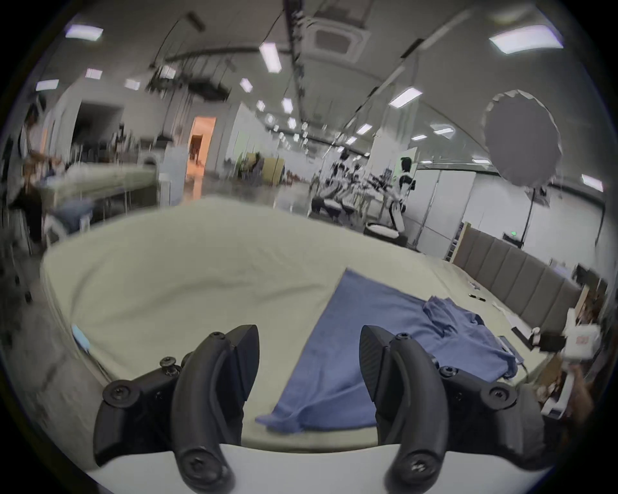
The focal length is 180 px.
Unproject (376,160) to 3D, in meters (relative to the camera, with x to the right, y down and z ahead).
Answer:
(2.304, -3.034, 5.587)

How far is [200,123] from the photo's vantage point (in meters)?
5.465

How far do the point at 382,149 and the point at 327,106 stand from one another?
401.2 centimetres

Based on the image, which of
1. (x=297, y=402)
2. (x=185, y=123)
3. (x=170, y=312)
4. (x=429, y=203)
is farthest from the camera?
(x=185, y=123)

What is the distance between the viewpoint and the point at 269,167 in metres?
7.473

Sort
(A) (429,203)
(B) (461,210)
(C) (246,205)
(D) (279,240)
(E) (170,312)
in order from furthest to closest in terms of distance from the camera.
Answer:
1. (A) (429,203)
2. (B) (461,210)
3. (C) (246,205)
4. (D) (279,240)
5. (E) (170,312)

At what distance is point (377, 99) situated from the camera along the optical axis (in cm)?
514.3

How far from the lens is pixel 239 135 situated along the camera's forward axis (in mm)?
6257

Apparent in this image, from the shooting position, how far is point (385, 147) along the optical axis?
5.372 metres

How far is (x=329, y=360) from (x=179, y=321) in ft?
0.816

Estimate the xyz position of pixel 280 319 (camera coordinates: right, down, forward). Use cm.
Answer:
(-5.3, 12.9, 31.3)

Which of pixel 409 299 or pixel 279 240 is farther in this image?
pixel 279 240

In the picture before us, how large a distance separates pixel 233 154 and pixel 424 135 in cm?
880.4

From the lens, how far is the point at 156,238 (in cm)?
43.0

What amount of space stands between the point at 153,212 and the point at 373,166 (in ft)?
21.006

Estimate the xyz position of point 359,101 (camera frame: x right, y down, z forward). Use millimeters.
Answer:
(2138, -6276, 5988)

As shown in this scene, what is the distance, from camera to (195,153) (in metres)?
5.971

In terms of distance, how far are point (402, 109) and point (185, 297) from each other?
24.873 feet

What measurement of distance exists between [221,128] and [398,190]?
678.1 centimetres

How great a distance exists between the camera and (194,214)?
2.328ft

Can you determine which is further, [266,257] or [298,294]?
[266,257]

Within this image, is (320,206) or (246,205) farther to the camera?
(320,206)

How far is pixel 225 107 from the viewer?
205.83 inches
